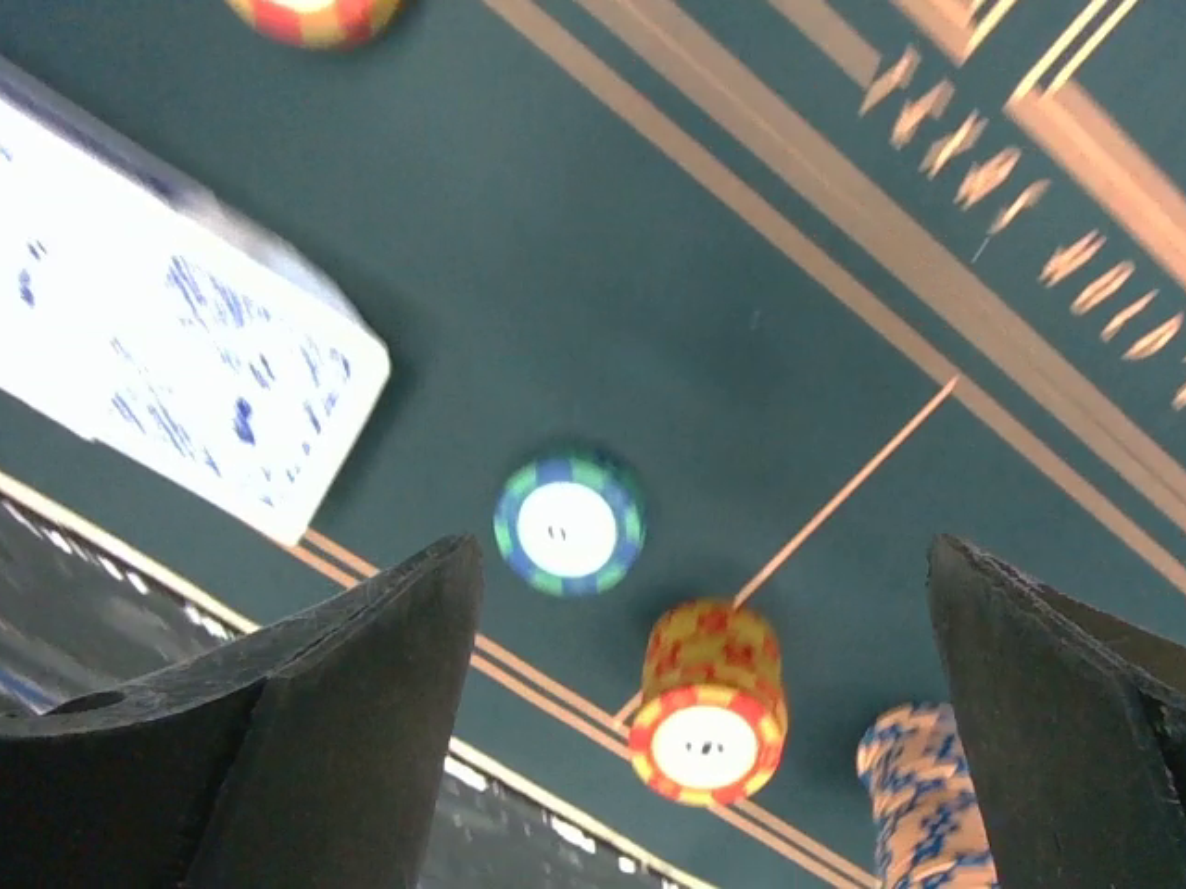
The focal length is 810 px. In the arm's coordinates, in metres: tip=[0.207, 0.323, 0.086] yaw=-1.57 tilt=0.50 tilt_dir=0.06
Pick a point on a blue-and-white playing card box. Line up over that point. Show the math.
Blue-and-white playing card box: at (102, 291)
Spot straight below the gripper: (711, 466)
Offset right in the image ≈ -0.141 m
Offset up in the image ≈ 0.050 m
Image right, in the arm's axes = (cos(yaw), sin(yaw)) = (cos(-1.57), sin(-1.57)) = (0.001, -1.000)
Image up, in the arm's axes = (-sin(yaw), cos(yaw)) = (1.000, 0.001)
Move = offset right × image right + offset up × image up = -0.141 × (0.001, -1.000) + 0.050 × (1.000, 0.001) = (0.050, 0.141) m
Goal = tip + move = (0.207, 0.323) + (0.050, 0.141) = (0.257, 0.464) m
Distance to move = √(0.050² + 0.141²) = 0.150 m
Lined up before moving (within 0.02 m)? 0.150 ≥ 0.02, so no
